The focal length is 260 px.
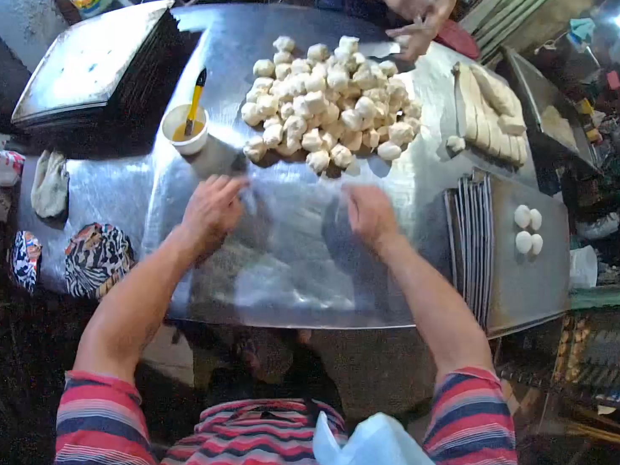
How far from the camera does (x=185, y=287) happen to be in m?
0.438

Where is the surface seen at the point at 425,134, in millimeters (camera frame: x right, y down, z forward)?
(298, -252, 585)

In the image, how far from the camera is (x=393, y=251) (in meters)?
0.448

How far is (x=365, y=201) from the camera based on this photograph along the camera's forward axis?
47.1cm

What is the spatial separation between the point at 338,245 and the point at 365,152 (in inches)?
8.69

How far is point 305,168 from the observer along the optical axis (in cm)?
52.4

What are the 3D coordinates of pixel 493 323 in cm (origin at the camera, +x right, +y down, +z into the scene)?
(36.6, 17.9, 39.8)

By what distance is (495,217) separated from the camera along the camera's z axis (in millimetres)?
442

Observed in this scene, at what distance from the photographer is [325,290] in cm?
48.6

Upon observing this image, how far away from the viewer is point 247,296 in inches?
18.00

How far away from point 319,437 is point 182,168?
51.5cm

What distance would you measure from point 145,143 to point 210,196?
0.887 ft

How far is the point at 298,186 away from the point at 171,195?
0.264 metres

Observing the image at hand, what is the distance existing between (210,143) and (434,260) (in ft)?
1.825

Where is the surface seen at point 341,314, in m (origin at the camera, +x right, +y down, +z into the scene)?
(0.061, 0.157, 0.476)

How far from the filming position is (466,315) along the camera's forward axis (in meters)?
0.301

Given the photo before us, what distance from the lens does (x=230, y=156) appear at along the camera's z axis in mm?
509

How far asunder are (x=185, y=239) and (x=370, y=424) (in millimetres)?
363
